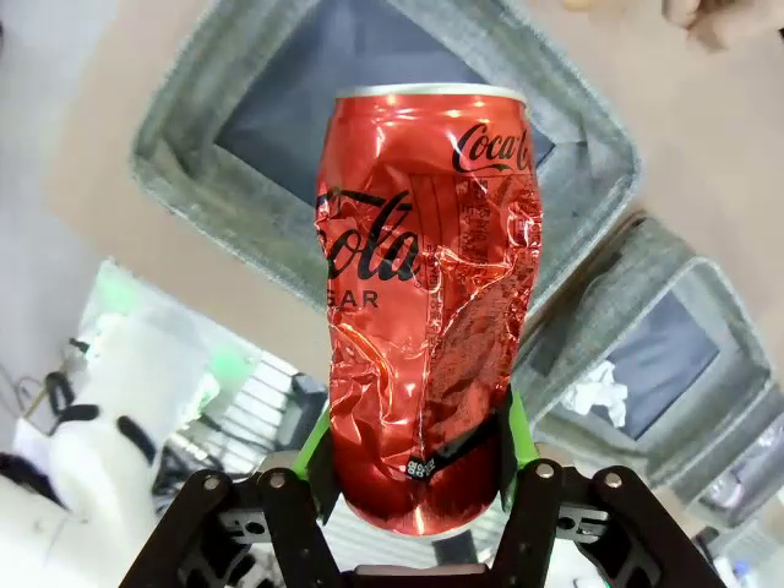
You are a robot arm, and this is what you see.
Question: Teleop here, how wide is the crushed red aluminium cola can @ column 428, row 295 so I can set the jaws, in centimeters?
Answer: 5.1

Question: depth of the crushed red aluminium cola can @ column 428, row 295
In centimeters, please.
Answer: 9.8

